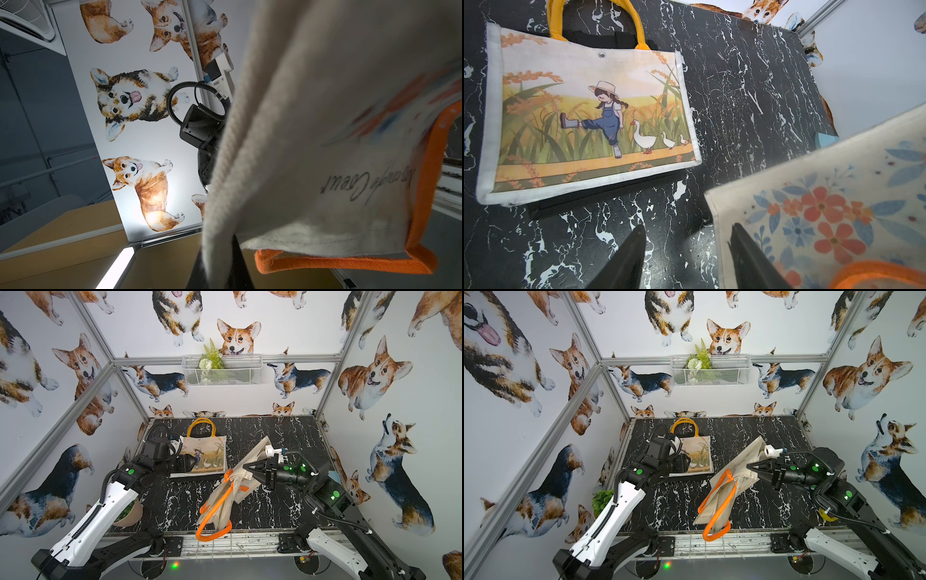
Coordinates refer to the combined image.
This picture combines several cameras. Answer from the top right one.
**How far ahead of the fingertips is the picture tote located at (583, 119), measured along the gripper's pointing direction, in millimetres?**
211 mm

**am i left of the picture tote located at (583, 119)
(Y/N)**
N

